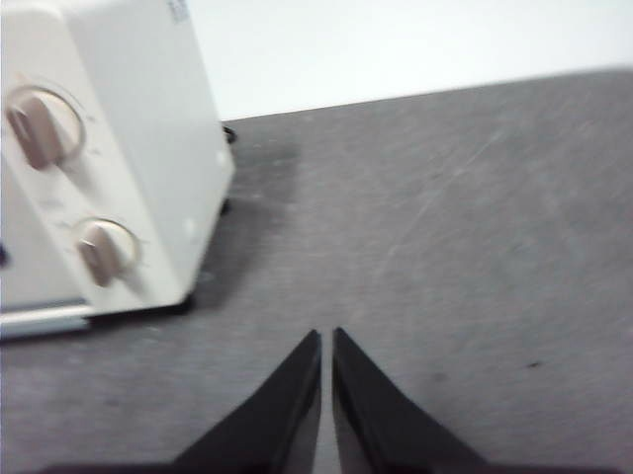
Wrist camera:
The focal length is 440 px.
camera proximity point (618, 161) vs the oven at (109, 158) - The oven at (109, 158)
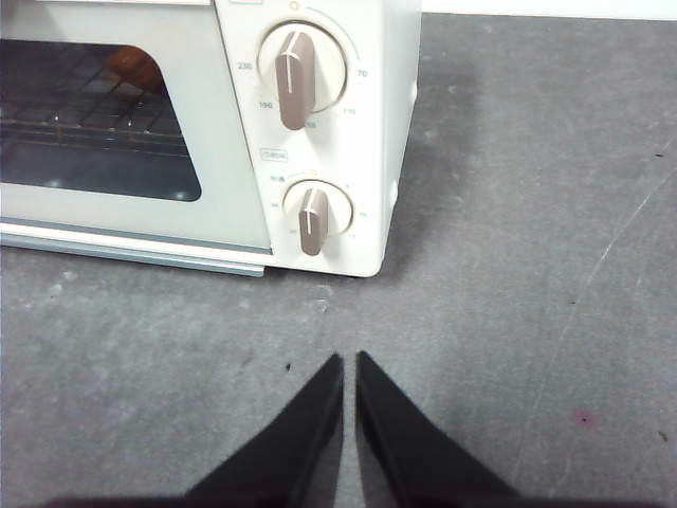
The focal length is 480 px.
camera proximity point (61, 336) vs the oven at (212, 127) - The oven at (212, 127)
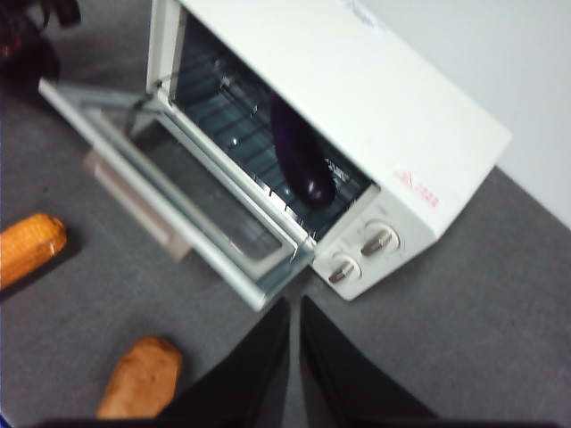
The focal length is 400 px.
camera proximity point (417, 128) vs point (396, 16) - Point (417, 128)
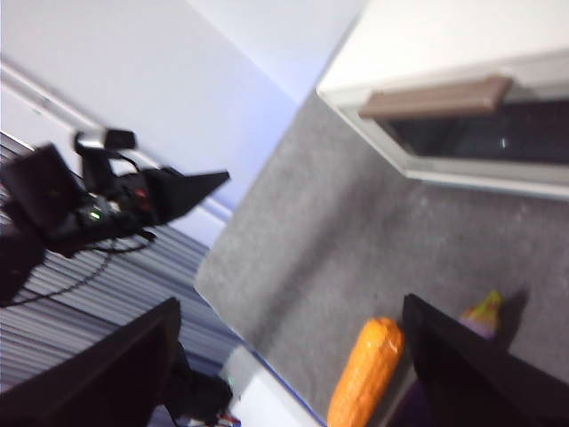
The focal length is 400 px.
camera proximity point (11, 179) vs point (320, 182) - Point (11, 179)
